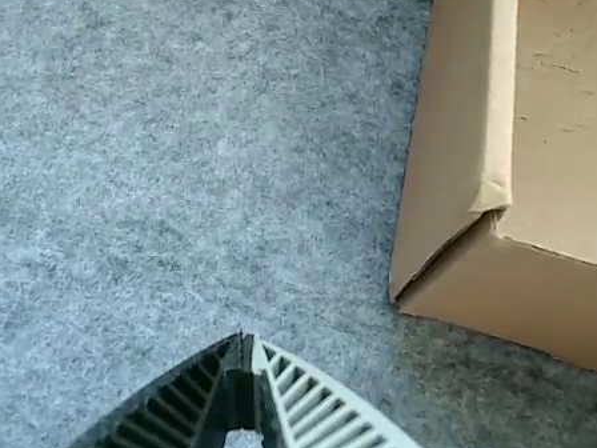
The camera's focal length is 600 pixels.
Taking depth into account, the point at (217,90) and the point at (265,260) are 6 centimeters apart.
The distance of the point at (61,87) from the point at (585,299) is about 16 centimeters.
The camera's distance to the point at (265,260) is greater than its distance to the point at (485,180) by 6 centimeters.
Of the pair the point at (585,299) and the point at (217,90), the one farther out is the point at (217,90).
